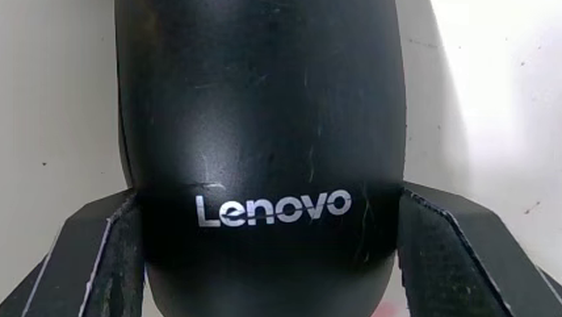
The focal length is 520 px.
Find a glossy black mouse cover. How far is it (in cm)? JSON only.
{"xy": [261, 70], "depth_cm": 8.8}
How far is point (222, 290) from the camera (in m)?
0.087
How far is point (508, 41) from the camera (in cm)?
12.3
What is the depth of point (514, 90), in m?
0.122
